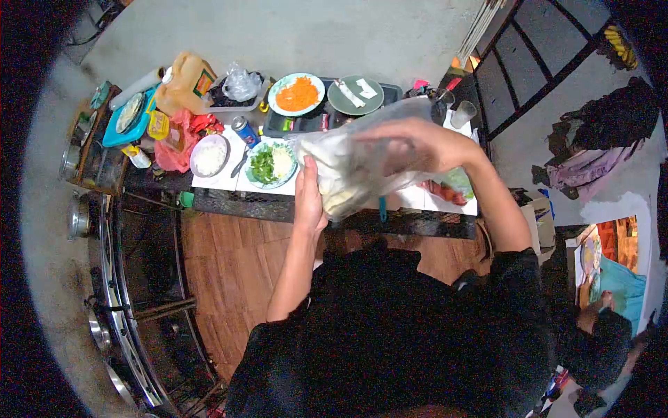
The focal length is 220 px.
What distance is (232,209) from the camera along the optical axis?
2.545 feet

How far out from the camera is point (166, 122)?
62.3cm

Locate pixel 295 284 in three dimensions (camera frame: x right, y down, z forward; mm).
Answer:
(-98, 138, 376)

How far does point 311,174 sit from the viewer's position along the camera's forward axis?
320mm

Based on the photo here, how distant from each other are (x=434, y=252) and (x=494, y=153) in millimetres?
1099

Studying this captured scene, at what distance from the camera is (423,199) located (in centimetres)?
79.8

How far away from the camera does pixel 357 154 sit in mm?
337

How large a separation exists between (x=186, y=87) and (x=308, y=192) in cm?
80.7

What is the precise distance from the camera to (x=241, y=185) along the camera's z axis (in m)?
0.772

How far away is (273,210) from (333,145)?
552 millimetres

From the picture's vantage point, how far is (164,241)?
49.06 inches

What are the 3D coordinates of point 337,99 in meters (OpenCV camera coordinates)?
(-0.038, -0.412, 0.717)

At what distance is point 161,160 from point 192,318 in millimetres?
1332

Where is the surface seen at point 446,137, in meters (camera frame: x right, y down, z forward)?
(0.126, -0.093, 0.243)

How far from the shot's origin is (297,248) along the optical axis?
14.23 inches

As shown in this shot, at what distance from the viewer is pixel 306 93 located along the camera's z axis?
717 mm
